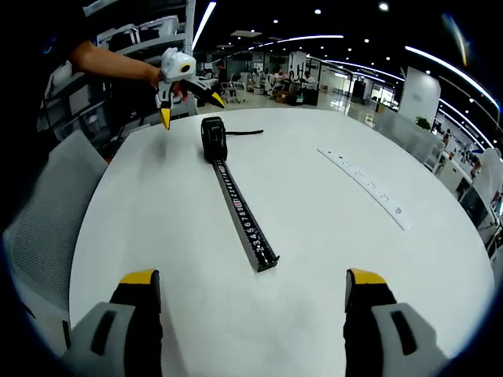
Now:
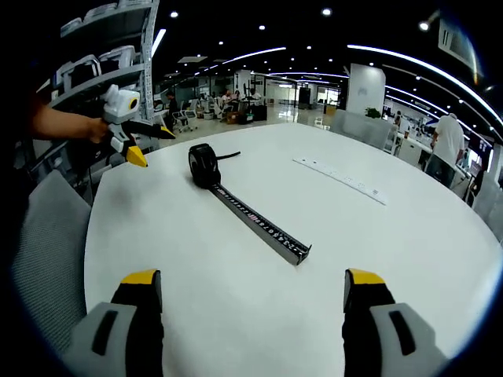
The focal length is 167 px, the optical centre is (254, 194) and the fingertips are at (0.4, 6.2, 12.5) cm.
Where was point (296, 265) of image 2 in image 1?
[257, 272]
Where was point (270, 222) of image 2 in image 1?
[252, 214]
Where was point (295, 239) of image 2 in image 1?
[267, 243]
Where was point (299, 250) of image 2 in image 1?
[265, 257]
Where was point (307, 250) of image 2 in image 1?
[275, 260]
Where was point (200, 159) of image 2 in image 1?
[207, 131]
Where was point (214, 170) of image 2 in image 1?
[222, 145]
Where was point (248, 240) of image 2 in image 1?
[225, 227]
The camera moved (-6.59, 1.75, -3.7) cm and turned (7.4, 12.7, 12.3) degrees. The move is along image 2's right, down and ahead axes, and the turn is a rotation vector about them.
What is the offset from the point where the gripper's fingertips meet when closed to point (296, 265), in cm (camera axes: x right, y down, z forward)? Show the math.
Match in image 1: (257, 272)
Lens distortion: small
Without the rotation = (257, 272) rotated by (-7.4, -12.7, -12.3) degrees = (239, 302)
Shift in x = 239 - 296 = -57 px
Pixels from centre = 239 - 254 = -15 px
Depth = (focal length × move right - pixels from centre × move ahead) / shift = (167 × (-6.59) - (-15) × (-3.7)) / (-57) = (-1100.53 - 55.5) / (-57) = -1156.03 / (-57) = 20.3 cm
Right of the camera ≈ 5.6 cm
Down from the camera ≈ 9.5 cm
From the fingertips = (right, down, depth) - fingertips = (5.6, 9.5, 20.3) - (0.4, 6.2, 12.5) = (5.2, 3.3, 7.8) cm
Is that point where the fingertips would close? no
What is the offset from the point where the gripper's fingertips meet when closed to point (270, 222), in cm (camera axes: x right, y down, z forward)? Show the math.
Match in image 1: (252, 214)
Lens distortion: small
Without the rotation = (252, 214) rotated by (-7.4, -12.7, -12.3) degrees = (221, 241)
Shift in x = 221 - 270 = -49 px
Pixels from centre = 221 - 254 = -33 px
Depth = (focal length × move right - pixels from centre × move ahead) / shift = (167 × (-6.59) - (-33) × (-3.7)) / (-49) = (-1100.53 - 122.1) / (-49) = -1222.63 / (-49) = 25.0 cm
Right of the camera = (x - centre x) × depth / focal length = (270 - 254) × 25.0 / 167 = 2.4 cm
Down from the camera = (y - centre y) × depth / focal length = (222 - 194) × 25.0 / 167 = 4.2 cm
From the fingertips = (right, down, depth) - fingertips = (2.4, 4.2, 25.0) - (0.4, 6.2, 12.5) = (2.0, -2.0, 12.5) cm
Is that point where the fingertips would close? no
